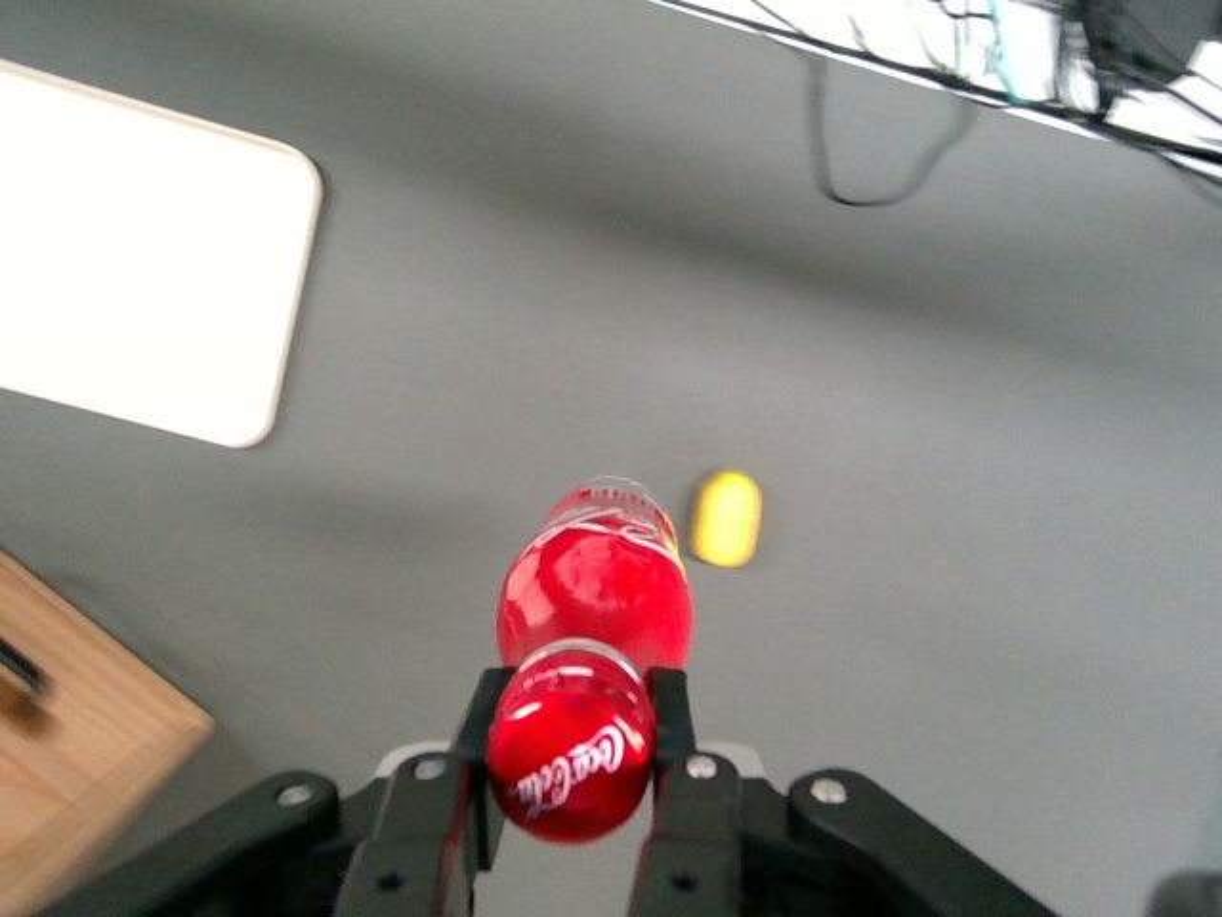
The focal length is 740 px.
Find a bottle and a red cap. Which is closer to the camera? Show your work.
Bottle: pixel (596, 600), depth ≈ 16.3 cm
Red cap: pixel (569, 740), depth ≈ 11.3 cm
Depths: 11.3 < 16.3
Closer: red cap
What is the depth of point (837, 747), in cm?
72.6
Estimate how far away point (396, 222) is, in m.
0.638
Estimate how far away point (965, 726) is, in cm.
73.0
